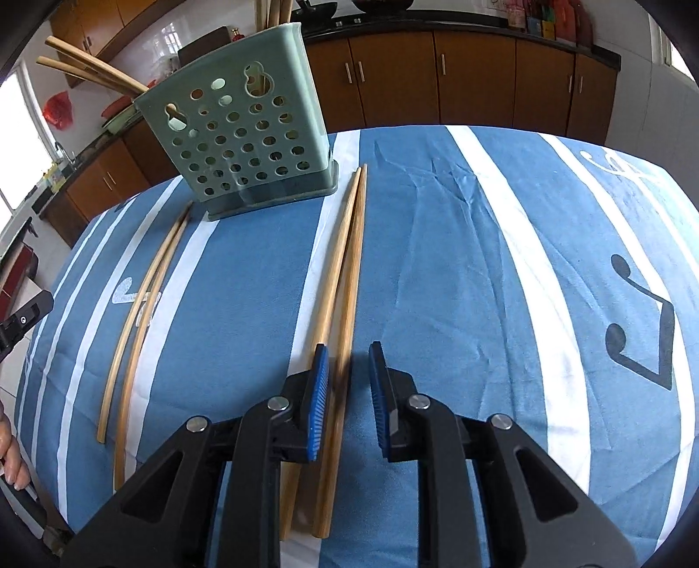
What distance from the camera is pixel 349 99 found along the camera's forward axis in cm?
105.5

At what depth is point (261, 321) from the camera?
153mm

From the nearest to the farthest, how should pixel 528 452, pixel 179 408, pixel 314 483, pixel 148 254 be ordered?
pixel 528 452
pixel 314 483
pixel 179 408
pixel 148 254

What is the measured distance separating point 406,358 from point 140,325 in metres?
0.194

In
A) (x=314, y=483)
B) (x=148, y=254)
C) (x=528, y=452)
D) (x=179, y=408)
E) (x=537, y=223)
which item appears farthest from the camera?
(x=148, y=254)

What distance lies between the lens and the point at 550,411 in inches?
3.60

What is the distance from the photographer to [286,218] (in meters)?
0.205

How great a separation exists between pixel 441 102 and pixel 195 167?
1268 millimetres

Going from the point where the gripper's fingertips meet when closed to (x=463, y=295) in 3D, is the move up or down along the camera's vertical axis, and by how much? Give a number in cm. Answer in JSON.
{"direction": "up", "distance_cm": 3.0}

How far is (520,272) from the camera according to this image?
0.139m

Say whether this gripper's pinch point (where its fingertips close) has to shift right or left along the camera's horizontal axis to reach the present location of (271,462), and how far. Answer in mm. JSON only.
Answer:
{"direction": "left", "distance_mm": 21}

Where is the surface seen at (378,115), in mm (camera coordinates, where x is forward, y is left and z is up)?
(1120, -141, 813)

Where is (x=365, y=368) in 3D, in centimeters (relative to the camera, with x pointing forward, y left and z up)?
(12.6, -0.8, -4.0)

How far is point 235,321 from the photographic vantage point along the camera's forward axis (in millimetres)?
156

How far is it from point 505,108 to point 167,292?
1497 millimetres

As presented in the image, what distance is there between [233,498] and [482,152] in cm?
29.5

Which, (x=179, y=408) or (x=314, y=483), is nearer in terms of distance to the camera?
(x=314, y=483)

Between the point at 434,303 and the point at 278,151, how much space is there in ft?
0.504

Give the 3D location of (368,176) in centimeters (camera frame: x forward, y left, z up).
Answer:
(21.9, -1.6, 9.2)

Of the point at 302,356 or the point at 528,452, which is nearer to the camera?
the point at 528,452

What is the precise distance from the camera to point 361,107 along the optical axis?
109.0cm

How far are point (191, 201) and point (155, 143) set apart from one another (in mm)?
1555

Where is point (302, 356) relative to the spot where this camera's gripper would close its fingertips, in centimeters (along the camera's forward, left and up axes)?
(0.6, 2.5, -0.1)

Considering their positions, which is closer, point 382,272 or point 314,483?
point 314,483

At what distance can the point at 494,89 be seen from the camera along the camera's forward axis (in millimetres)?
898

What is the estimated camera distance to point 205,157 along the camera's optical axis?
0.175 meters

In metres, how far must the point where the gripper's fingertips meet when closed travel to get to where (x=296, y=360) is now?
0.029
